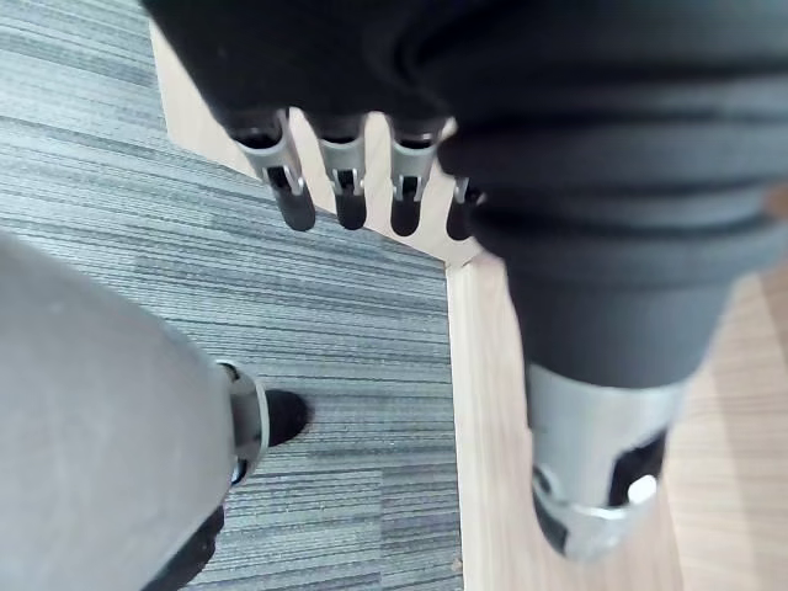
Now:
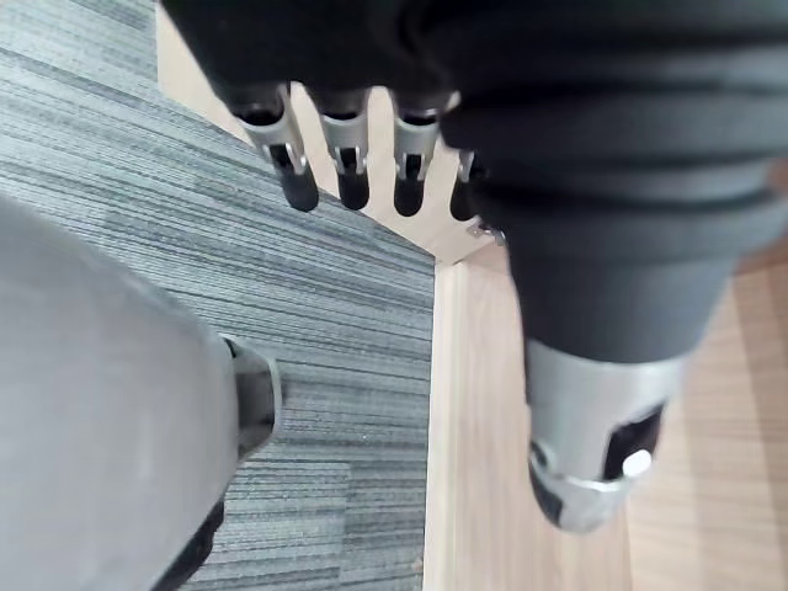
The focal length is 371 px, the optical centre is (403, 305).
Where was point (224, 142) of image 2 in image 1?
[234, 179]
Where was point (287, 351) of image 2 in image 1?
[311, 368]
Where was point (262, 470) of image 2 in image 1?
[298, 483]
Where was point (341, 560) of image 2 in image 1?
[381, 566]
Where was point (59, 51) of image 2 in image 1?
[78, 116]
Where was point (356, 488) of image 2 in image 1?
[389, 494]
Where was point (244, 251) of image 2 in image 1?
[262, 278]
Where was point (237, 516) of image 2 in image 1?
[278, 528]
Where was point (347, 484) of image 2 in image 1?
[380, 491]
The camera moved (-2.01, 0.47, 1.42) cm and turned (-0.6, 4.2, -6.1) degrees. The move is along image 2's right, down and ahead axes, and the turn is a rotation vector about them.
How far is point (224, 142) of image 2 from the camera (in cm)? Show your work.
Match in image 1: (234, 179)
Lens distortion: small
Without the rotation = (234, 179) rotated by (0.6, -4.2, 6.1) degrees = (215, 151)
Disparity in x = 215 - 224 = -9 px, too small to triangulate
Depth: about 48.9 cm
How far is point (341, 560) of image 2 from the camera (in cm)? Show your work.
Match in image 1: (381, 566)
Lens distortion: small
Without the rotation = (381, 566) rotated by (0.6, -4.2, 6.1) degrees = (326, 557)
Disparity in x = 326 - 341 = -15 px
Pixels from centre = 326 - 403 = -77 px
Depth = (focal length * move right - pixels from centre * move ahead) / disparity = (371 * (-2.01) - (-77) * 1.42) / (-15) = (-745.71 - (-109.34)) / (-15) = -636.37 / (-15) = 42.4 cm
